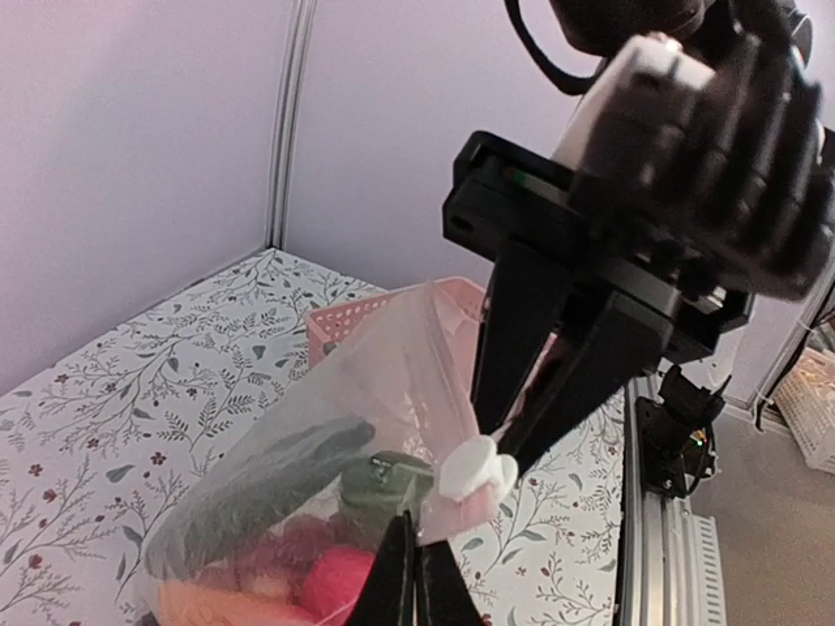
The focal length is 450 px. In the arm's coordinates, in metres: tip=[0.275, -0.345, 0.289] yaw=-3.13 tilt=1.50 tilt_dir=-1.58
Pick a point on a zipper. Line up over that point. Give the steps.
Zipper: pixel (441, 510)
Where the gripper would land: (414, 532)
Gap right in the picture ~ 0.003 m
Gap up in the picture ~ -0.003 m
Picture right, in the arm's axes = (cos(yaw), sin(yaw)) = (cos(-3.13), sin(-3.13)) = (-1.000, -0.012)
Picture up, in the arm's axes = (-sin(yaw), cos(yaw)) = (0.012, -1.000)
Move = gap right * picture right + gap up * picture up = 0.003 * (-1.000, -0.012) + (-0.003) * (0.012, -1.000) = (-0.003, 0.003) m
Goal = tip + move = (0.275, -0.345) + (-0.003, 0.003) = (0.272, -0.342) m
Length of the move = sqrt((-0.003)**2 + 0.003**2) = 0.004 m
Lined up before the move (within 0.02 m)? 0.004 < 0.02, so yes
